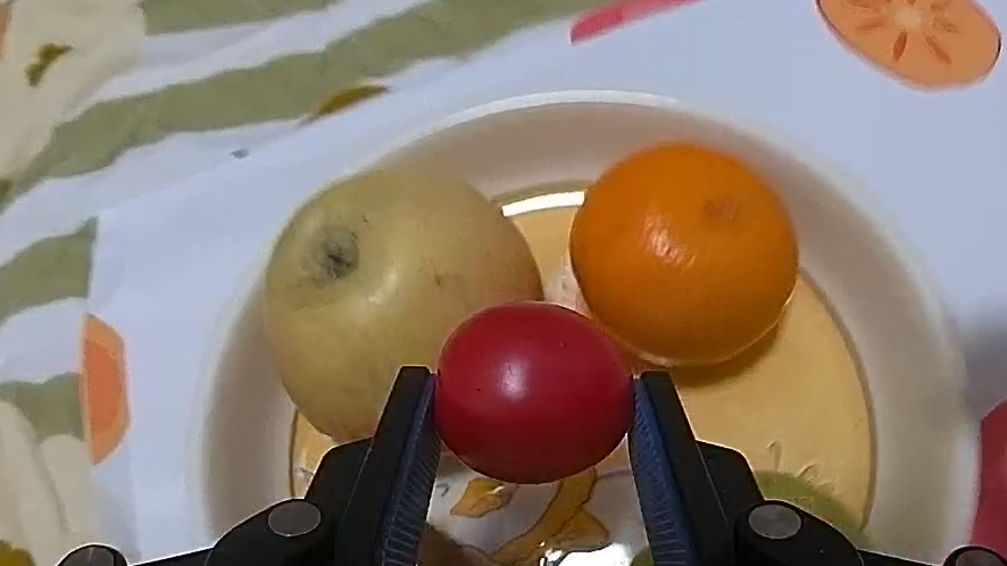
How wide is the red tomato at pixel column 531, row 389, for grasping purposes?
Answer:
about 0.032 metres
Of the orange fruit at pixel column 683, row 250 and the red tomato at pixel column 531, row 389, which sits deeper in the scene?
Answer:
the orange fruit
